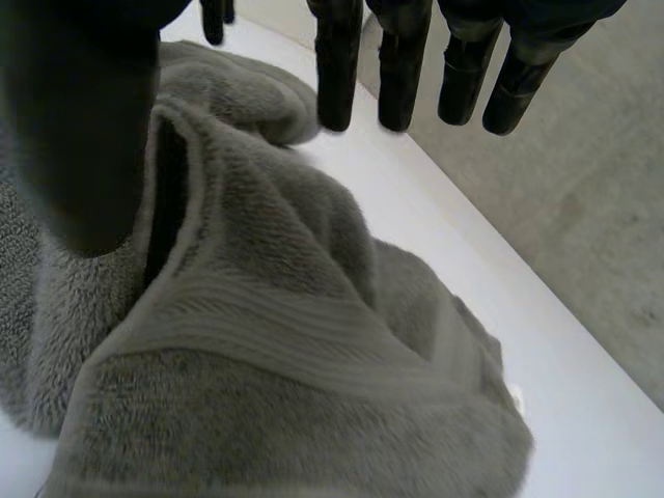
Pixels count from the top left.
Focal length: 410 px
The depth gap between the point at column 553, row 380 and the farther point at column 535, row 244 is 0.224 m.
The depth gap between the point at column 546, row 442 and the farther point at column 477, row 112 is 0.374 m.
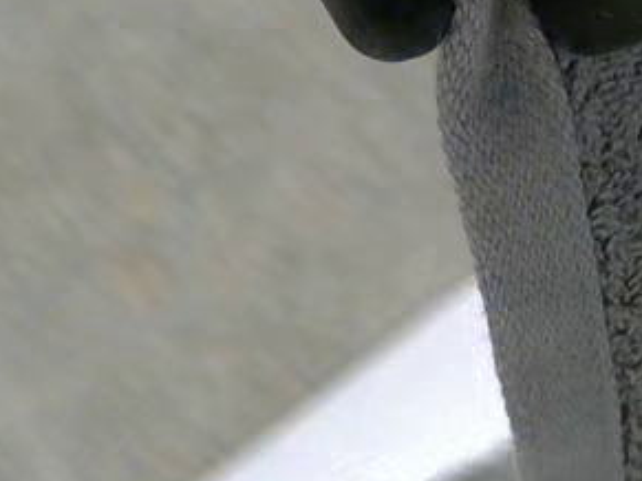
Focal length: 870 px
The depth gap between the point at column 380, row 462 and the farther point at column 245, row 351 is 0.165 m.
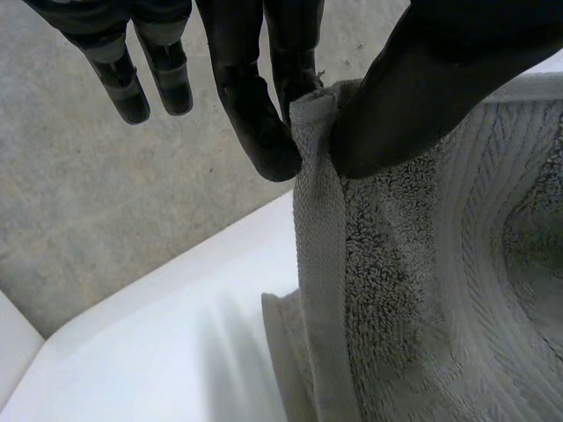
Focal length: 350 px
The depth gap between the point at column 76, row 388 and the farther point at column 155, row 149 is 0.218 m.
